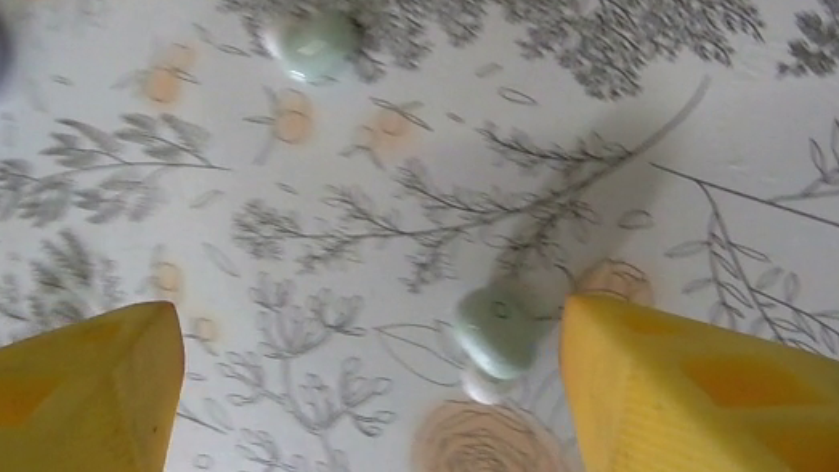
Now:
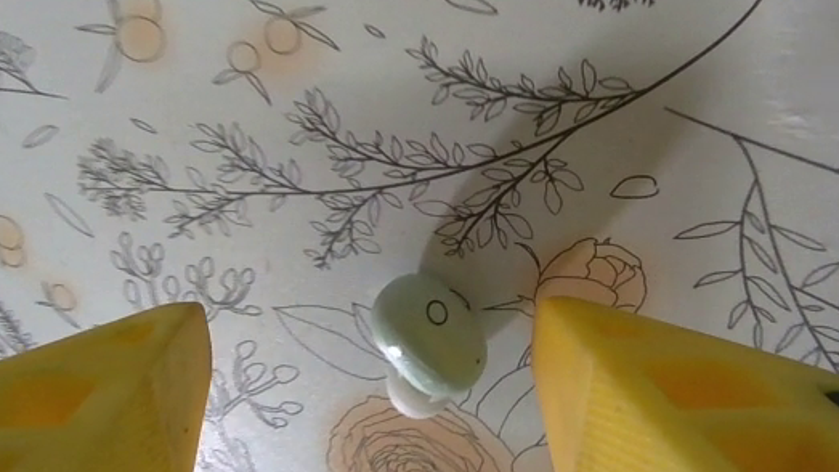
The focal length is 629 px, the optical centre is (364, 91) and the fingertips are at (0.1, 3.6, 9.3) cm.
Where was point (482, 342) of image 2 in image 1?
[533, 345]
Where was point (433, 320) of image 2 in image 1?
[499, 314]
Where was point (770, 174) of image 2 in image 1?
[724, 206]
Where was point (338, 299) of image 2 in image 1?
[426, 318]
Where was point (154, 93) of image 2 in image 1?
[297, 164]
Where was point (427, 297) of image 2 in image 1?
[494, 299]
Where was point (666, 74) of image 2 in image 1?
[648, 141]
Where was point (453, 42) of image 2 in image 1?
[507, 123]
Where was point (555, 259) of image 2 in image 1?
[584, 276]
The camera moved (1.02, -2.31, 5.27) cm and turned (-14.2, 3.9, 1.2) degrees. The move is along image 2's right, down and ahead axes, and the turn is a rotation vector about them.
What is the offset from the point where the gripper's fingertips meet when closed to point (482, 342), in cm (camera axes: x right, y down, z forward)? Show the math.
Same point in image 1: (533, 345)
Lens distortion: small
With the camera's turn undone = (533, 345) rotated by (14.2, -3.9, -1.2) degrees = (482, 172)
Shift in y = 172 - 342 = -170 px
Pixels from centre = 172 - 91 = 81 px
Depth = (focal length × move down - pixels from centre × move ahead) / shift = (629 × (-2.31) - 81 × 5.27) / (-170) = (-1452.99 - 426.87) / (-170) = -1879.86 / (-170) = 11.1 cm
Right of the camera = (x - centre x) × depth / focal length = (482 - 364) × 11.1 / 629 = 2.1 cm
Down from the camera = (y - centre y) × depth / focal length = (342 - 91) × 11.1 / 629 = 4.4 cm
From the fingertips = (right, down, depth) - fingertips = (2.1, 4.4, 11.1) - (0.1, 3.6, 9.3) = (2.0, 0.8, 1.8) cm
Would closing now pinch that exact spot? maybe
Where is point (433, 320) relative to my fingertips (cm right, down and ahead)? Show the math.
Same point in image 1: (499, 314)
Lens distortion: small
With the camera's turn undone = (499, 314) rotated by (14.2, -3.9, -1.2) degrees = (451, 146)
Shift in y = 146 - 320 = -174 px
Pixels from centre = 146 - 91 = 55 px
Depth = (focal length × move down - pixels from centre × move ahead) / shift = (629 × (-2.31) - 55 × 5.27) / (-174) = (-1452.99 - 289.85) / (-174) = -1742.84 / (-174) = 10.0 cm
Right of the camera = (x - centre x) × depth / focal length = (433 - 364) × 10.0 / 629 = 1.1 cm
Down from the camera = (y - centre y) × depth / focal length = (320 - 91) × 10.0 / 629 = 3.6 cm
From the fingertips = (right, down, depth) - fingertips = (1.1, 3.6, 10.0) - (0.1, 3.6, 9.3) = (1.0, 0.0, 0.7) cm
Would closing now pinch that exact spot? maybe
